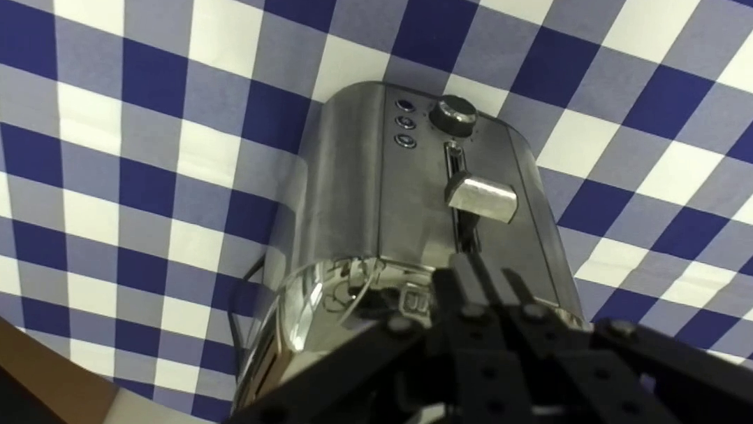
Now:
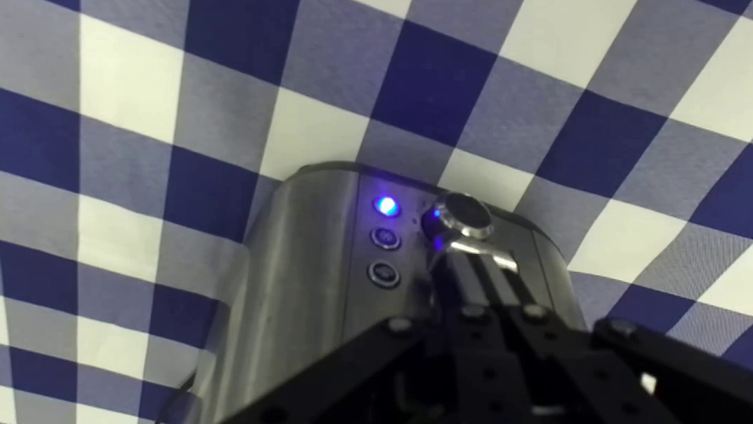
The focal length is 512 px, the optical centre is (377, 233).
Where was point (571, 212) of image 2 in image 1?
[537, 119]
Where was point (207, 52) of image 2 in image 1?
[278, 10]
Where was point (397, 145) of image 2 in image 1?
[410, 73]
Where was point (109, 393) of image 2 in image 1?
[190, 285]
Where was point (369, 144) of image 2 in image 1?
[391, 70]
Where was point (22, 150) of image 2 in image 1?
[144, 86]
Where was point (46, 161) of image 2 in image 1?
[161, 94]
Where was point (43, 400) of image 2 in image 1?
[139, 294]
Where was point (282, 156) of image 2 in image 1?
[329, 85]
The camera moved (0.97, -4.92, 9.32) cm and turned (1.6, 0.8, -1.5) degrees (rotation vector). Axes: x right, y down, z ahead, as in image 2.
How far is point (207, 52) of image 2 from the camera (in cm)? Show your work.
In image 1: (278, 10)
Lens distortion: small
With the camera's turn undone = (278, 10) rotated by (-1.6, -0.8, 1.5) degrees = (277, 24)
Shift in x = 277 - 207 = 70 px
Pixels from centre = 277 - 377 = -100 px
Depth = (focal length * move right - pixels from centre * move ahead) / shift = (512 * 0.97 - (-100) * 9.32) / 70 = (496.64 - (-932)) / 70 = 1428.64 / 70 = 20.4 cm
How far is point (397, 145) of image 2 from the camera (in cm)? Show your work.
In image 1: (410, 73)
Lens distortion: small
With the camera's turn undone = (410, 73) rotated by (-1.6, -0.8, 1.5) degrees = (407, 90)
Shift in y = 90 - 145 = -55 px
Pixels from centre = 90 - 233 = -143 px
Depth = (focal length * move down - pixels from centre * move ahead) / shift = (512 * (-4.92) - (-143) * 9.32) / (-55) = (-2519.04 - (-1332.76)) / (-55) = -1186.28 / (-55) = 21.6 cm
